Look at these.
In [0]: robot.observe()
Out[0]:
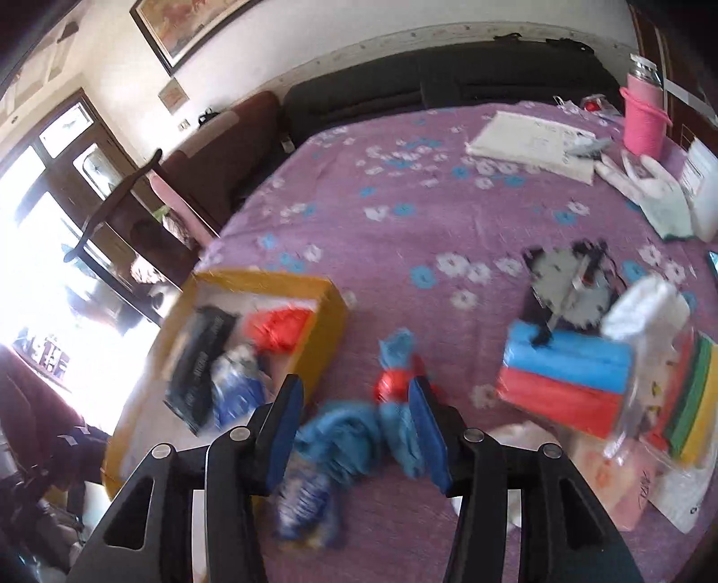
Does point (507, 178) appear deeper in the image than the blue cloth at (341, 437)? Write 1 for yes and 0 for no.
1

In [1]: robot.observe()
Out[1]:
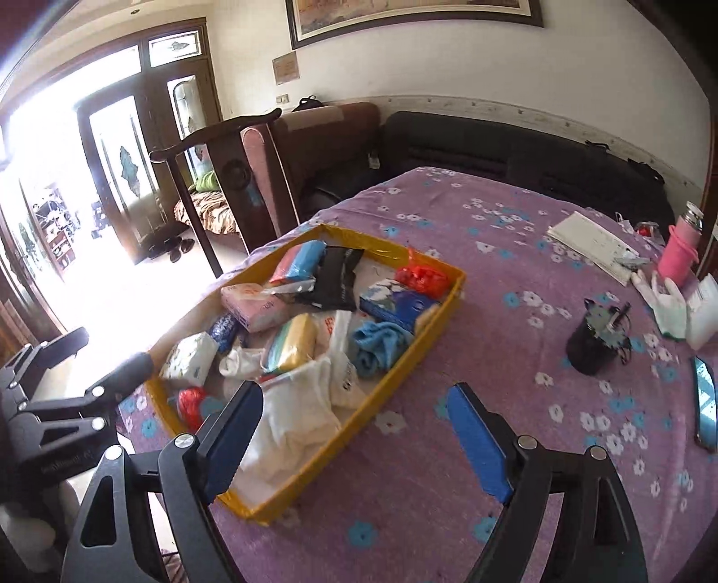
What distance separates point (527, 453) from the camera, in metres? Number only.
0.062

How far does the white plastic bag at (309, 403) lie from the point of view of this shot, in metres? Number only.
0.203

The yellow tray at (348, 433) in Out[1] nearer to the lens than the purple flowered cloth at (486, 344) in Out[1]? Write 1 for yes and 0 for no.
1

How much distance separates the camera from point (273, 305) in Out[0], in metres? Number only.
0.280

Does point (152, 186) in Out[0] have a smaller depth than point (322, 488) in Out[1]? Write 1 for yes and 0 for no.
0

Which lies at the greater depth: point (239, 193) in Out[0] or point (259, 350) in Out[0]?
point (239, 193) in Out[0]

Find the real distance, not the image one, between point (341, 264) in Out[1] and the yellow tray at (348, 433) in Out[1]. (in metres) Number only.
0.198

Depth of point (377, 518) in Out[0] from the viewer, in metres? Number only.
0.143

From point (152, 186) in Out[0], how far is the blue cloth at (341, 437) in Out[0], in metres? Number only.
1.502

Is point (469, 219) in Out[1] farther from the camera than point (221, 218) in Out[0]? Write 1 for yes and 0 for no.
0

